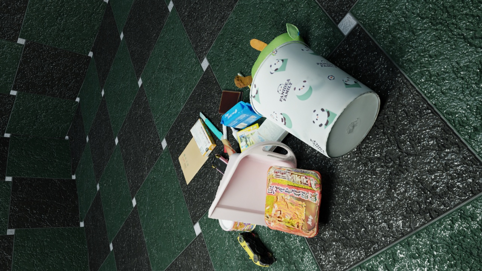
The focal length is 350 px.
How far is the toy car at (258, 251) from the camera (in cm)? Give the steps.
Edge pixels: (242, 232), (269, 266)
Real size across the line of sight ~ 14.1 cm
Apparent size = sqrt((269 - 242)**2 + (266 - 232)**2) = 43 px
Depth = focal length * real size / apparent size = 350 * 14.1 / 43 = 114.8 cm
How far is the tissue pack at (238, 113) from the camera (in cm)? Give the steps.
Edge pixels: (224, 125), (250, 104)
Real size across the line of sight ~ 11.6 cm
Apparent size = sqrt((250 - 224)**2 + (125 - 104)**2) = 33 px
Depth = focal length * real size / apparent size = 350 * 11.6 / 33 = 123.0 cm
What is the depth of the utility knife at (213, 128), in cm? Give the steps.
Edge pixels: (199, 115), (223, 139)
Real size across the line of sight ~ 13.8 cm
Apparent size = sqrt((223 - 199)**2 + (139 - 115)**2) = 34 px
Depth = focal length * real size / apparent size = 350 * 13.8 / 34 = 142.1 cm
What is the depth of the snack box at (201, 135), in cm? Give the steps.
Edge pixels: (195, 122), (210, 152)
Real size across the line of sight ~ 14.0 cm
Apparent size = sqrt((210 - 195)**2 + (152 - 122)**2) = 34 px
Depth = focal length * real size / apparent size = 350 * 14.0 / 34 = 144.1 cm
